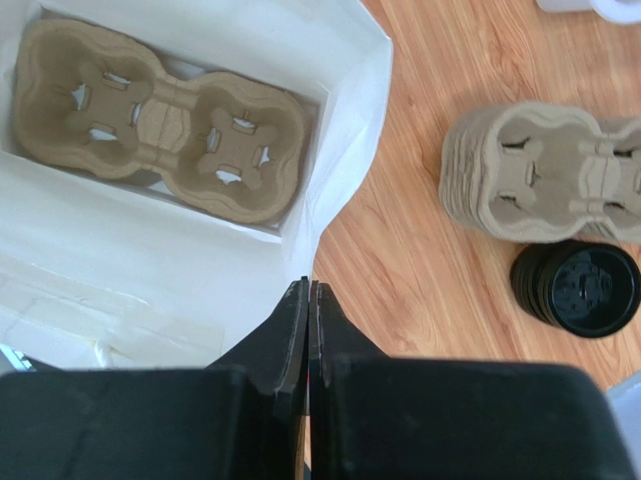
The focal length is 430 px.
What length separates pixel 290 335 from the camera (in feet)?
0.305

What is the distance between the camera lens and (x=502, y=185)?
1.225 ft

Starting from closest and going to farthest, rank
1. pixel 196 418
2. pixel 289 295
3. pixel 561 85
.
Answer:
pixel 196 418 → pixel 289 295 → pixel 561 85

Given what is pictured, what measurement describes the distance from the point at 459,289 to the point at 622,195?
0.171m

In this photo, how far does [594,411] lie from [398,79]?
40.8 cm

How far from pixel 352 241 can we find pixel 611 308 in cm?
25.0

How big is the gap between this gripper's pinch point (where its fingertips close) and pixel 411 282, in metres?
0.309

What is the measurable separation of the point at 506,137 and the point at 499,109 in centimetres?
3.2

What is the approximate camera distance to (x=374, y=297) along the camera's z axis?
43.6 cm

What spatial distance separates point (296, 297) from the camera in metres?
0.121

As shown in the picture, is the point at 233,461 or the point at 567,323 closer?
the point at 233,461

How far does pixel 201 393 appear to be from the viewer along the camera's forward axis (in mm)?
33

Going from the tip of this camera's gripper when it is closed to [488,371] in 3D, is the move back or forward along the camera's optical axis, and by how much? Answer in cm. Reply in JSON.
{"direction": "back", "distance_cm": 11.5}

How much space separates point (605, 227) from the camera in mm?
357

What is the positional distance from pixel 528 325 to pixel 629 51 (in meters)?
0.305

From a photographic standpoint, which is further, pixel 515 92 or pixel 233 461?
pixel 515 92

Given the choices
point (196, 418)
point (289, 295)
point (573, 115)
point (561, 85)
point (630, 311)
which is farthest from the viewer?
point (561, 85)

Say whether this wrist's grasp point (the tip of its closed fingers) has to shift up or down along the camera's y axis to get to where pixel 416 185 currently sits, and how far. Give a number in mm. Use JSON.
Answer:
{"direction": "up", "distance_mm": 70}

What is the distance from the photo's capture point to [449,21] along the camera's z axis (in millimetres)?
403

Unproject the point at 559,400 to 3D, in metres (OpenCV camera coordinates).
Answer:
(0.018, 0.012, 0.033)

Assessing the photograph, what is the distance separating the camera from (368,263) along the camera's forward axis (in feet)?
1.405

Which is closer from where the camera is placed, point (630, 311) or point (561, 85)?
point (630, 311)

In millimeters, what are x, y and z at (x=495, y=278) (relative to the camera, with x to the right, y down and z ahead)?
(185, 41, 461)

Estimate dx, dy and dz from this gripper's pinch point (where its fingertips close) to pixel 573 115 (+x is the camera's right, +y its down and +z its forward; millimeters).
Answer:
(198, -112, 182)

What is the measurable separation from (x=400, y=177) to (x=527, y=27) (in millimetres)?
192

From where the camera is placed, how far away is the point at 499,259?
0.458m

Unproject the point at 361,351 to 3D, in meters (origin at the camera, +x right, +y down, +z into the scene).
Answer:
(0.008, 0.022, 0.085)
